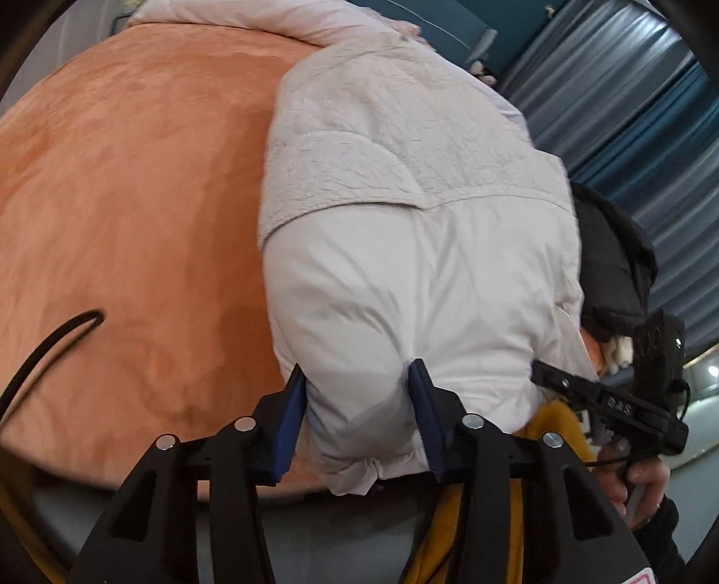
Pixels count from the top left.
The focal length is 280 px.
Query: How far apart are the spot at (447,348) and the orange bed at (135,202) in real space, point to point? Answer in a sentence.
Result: In the real scene, the spot at (447,348) and the orange bed at (135,202) are separated by 25.7 cm, point to point.
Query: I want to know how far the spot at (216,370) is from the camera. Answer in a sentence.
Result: The spot at (216,370) lies at roughly 15.4 cm from the camera.
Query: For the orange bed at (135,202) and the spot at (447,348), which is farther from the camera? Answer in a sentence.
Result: Comparing the spot at (447,348) and the orange bed at (135,202), the more distant object is the orange bed at (135,202).
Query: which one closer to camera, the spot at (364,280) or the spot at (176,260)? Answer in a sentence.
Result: Between the spot at (364,280) and the spot at (176,260), the one that comes first in depth is the spot at (364,280).
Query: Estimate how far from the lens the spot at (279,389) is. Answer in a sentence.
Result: The depth of the spot at (279,389) is 17.0 cm.
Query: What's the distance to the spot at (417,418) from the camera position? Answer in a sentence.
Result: Along the camera's viewing axis, the spot at (417,418) is 9.6 cm out.
